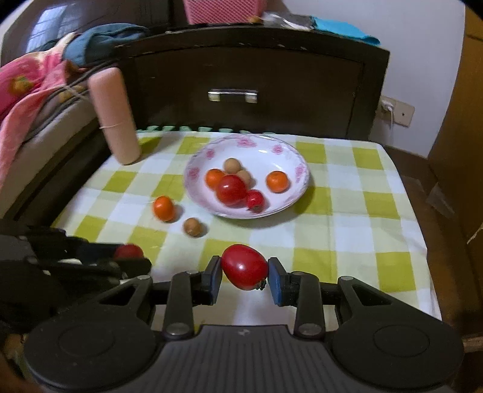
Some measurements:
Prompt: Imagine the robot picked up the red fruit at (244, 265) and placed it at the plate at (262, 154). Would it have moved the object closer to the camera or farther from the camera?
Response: farther

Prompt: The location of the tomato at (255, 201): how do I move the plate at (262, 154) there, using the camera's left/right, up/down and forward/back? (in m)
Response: left 0.016, down 0.081, back 0.087

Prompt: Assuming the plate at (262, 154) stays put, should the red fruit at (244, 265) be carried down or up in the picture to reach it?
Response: up

